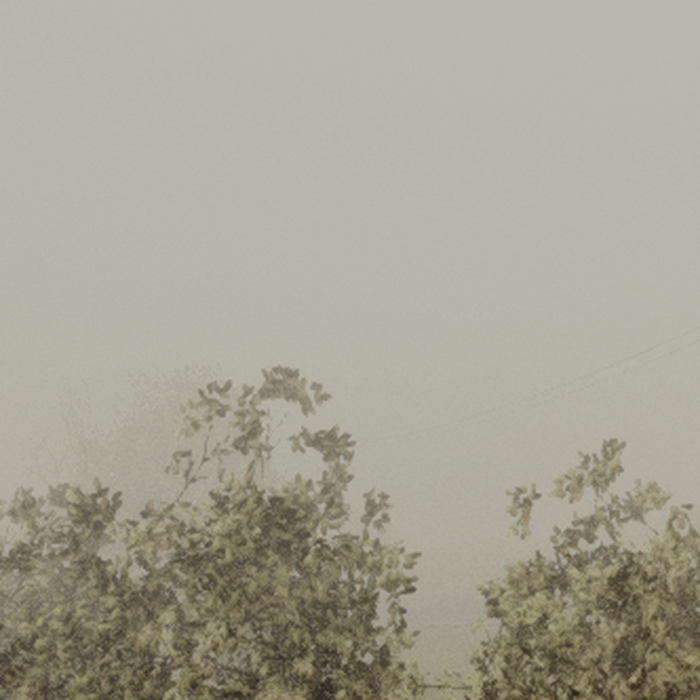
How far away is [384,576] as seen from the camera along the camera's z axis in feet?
24.1

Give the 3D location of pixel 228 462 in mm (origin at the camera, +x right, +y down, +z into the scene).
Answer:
(-5484, 5526, 31794)

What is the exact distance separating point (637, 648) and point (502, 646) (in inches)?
59.2

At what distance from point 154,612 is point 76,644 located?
1.08 m

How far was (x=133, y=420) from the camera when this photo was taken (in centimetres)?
3323

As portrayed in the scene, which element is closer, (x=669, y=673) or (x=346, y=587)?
(x=669, y=673)

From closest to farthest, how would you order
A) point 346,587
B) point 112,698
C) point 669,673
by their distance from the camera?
point 669,673 → point 112,698 → point 346,587

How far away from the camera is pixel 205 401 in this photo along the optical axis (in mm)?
8840

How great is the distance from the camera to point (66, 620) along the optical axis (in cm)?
742

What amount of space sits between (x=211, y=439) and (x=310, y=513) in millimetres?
24619

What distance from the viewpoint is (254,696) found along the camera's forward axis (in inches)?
311

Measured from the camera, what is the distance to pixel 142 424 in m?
31.6

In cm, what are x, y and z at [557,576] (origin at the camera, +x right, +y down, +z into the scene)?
(240, 265, 731)

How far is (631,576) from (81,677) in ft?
18.6

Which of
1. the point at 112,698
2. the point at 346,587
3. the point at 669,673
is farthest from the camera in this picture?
the point at 346,587

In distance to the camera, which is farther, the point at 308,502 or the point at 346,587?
the point at 346,587

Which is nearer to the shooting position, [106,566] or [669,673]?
[669,673]

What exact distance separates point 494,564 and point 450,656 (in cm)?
2697

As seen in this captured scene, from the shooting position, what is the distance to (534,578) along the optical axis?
7401mm

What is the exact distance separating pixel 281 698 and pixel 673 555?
4038 millimetres

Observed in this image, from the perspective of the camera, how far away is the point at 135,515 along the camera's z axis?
94.1ft

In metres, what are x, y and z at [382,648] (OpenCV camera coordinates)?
(0.47, 4.17, 8.92)
